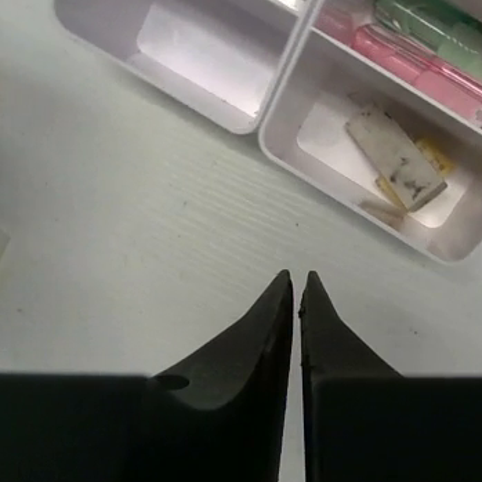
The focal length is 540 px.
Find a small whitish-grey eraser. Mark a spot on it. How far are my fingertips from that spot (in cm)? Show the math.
Where the fingertips would meet: pixel (297, 284), depth ≈ 14.9 cm
Small whitish-grey eraser: pixel (377, 133), depth ≈ 25.3 cm
Forward = object depth − fingertip depth = 25.3 − 14.9 = 10.4 cm
Right of the fingertips ≈ 3.3 cm
Down from the fingertips ≈ -5.9 cm
Distance = √(forward² + right² + down²) = √(10.4² + 3.3² + (-5.9)²) = 12.4 cm
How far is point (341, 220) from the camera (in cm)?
28.3
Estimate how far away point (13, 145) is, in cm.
29.7
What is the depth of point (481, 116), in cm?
24.5
